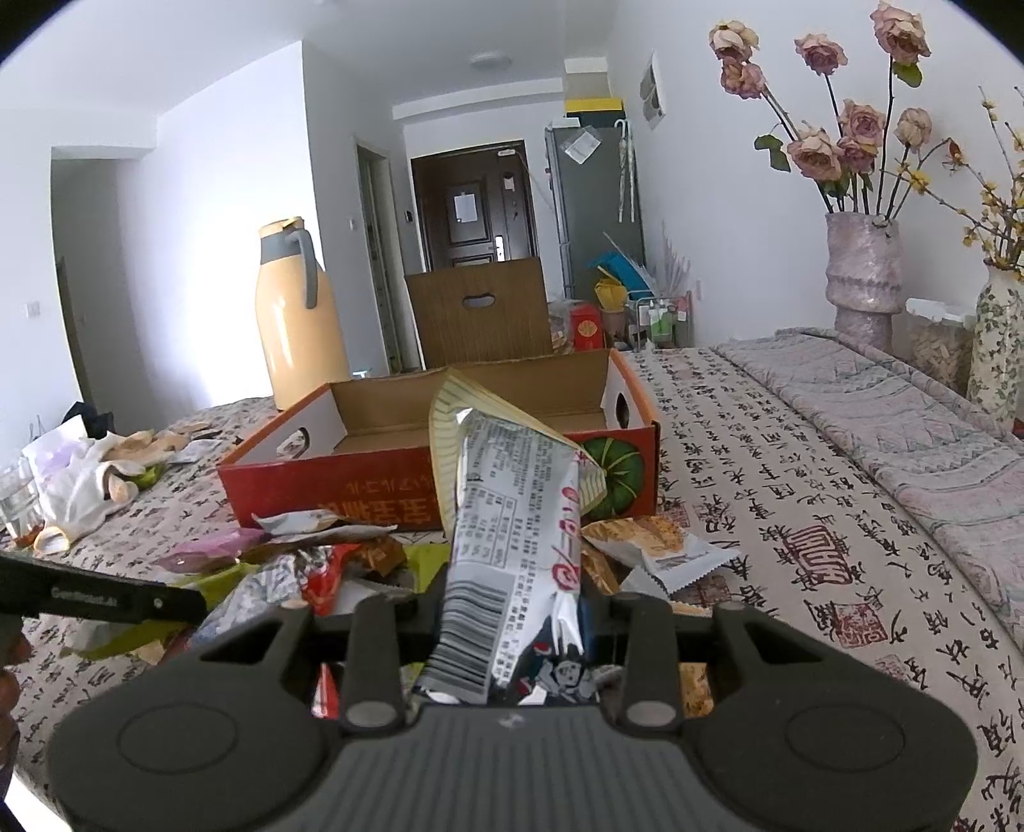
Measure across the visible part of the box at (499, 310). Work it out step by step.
Physical span ≈ 37.2 cm
Edge pixels: (416, 321), (546, 305)
Apparent span = √((546 - 416)² + (321 - 305)²) = 131 px
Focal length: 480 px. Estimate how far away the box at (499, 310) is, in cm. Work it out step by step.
Depth = focal length × physical span / apparent span = 480 × 37.2 / 131 = 136.3 cm
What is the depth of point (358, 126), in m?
2.963
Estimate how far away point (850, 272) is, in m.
0.526
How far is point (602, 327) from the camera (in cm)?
209.3
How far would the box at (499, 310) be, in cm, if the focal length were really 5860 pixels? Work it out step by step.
Depth = focal length × physical span / apparent span = 5860 × 37.2 / 131 = 1664.1 cm
